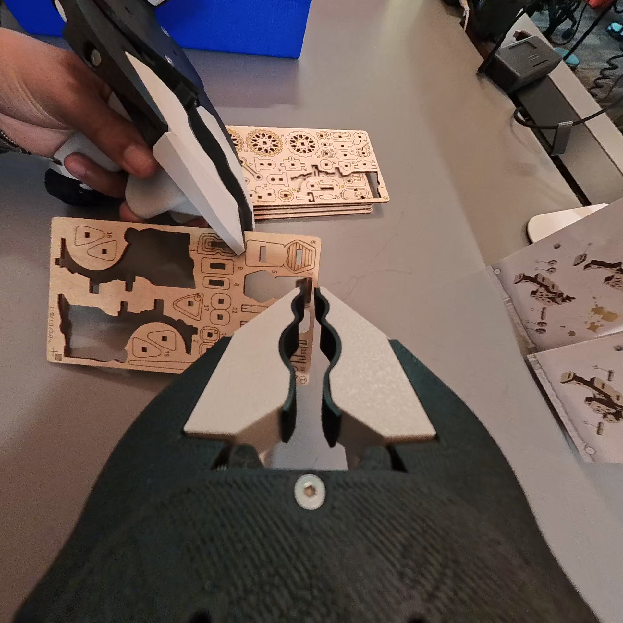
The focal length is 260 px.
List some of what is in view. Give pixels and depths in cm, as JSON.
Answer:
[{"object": "partly emptied wooden parts sheet", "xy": [152, 296], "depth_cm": 15.7}, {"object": "blue bin", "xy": [236, 27], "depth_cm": 26.9}, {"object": "grey table", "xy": [421, 219], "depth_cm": 26.5}]

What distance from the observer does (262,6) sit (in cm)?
25.6

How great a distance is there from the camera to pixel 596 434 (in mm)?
199

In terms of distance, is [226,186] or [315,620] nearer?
[315,620]

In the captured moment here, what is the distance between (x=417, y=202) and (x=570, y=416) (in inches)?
9.01

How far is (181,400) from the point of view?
0.235 feet

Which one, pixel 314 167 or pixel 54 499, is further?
pixel 314 167

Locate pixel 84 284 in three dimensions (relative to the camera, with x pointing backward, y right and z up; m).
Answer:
(-0.156, -0.135, 0.016)

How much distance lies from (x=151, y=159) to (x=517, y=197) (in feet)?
1.203

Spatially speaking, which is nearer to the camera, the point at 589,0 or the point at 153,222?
the point at 153,222

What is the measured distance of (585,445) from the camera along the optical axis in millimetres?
204

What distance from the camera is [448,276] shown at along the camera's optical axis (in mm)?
248

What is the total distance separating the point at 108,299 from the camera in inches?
6.19

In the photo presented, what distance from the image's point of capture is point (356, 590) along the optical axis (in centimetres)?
3.9

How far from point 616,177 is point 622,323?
1.047 feet

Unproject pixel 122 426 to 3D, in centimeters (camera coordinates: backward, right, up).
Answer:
(-16.2, -11.7, -7.1)

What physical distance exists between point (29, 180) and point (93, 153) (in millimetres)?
91

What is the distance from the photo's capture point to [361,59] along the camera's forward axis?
13.15 inches
